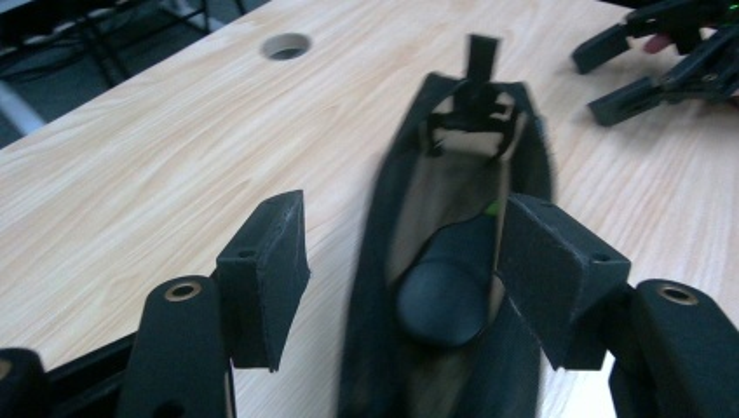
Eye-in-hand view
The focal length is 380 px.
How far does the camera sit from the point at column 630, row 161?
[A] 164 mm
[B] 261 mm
[B] 261 mm
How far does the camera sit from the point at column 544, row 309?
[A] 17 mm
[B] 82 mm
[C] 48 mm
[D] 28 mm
[B] 82 mm
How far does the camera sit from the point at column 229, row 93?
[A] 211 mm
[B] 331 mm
[B] 331 mm
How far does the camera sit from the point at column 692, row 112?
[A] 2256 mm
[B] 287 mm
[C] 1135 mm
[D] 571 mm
[B] 287 mm
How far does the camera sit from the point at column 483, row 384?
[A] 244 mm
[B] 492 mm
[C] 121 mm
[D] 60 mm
[C] 121 mm
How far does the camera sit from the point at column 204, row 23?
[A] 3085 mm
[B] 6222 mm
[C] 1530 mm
[C] 1530 mm
